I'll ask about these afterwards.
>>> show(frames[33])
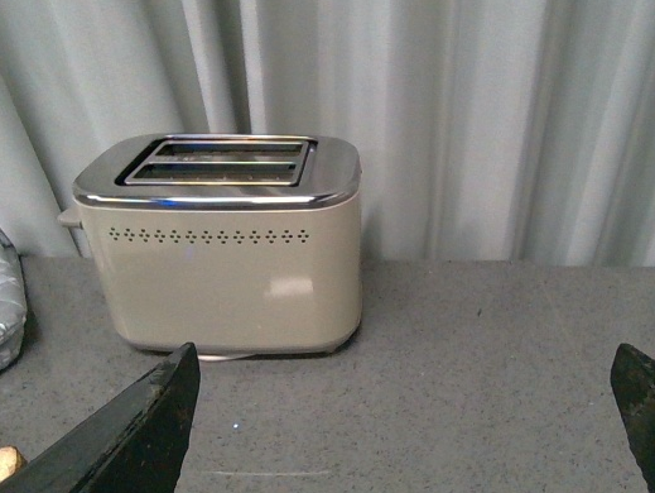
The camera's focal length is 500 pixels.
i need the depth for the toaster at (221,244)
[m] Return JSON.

{"answer_m": 0.426}

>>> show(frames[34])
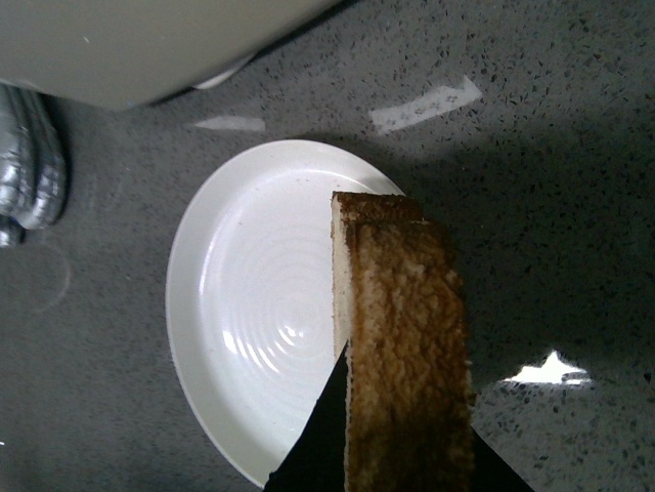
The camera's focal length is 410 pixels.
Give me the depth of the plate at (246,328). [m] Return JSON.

{"answer_m": 0.241}

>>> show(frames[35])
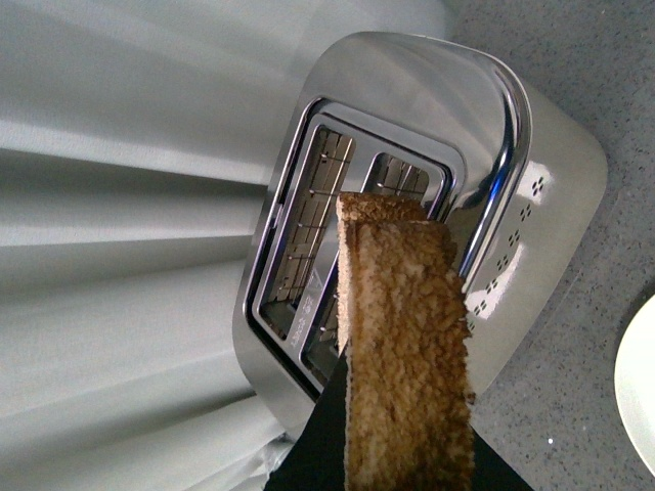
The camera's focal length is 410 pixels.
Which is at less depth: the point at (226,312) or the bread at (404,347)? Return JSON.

{"answer": "bread at (404,347)"}

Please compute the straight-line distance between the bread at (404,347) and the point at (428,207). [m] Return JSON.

{"answer_m": 0.141}

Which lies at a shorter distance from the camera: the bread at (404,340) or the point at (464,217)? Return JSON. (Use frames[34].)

{"answer": "bread at (404,340)"}

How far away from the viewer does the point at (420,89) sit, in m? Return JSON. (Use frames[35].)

{"answer_m": 0.195}

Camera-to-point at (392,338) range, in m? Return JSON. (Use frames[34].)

{"answer_m": 0.061}

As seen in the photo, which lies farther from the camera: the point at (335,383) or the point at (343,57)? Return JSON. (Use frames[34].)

{"answer": "point at (343,57)"}

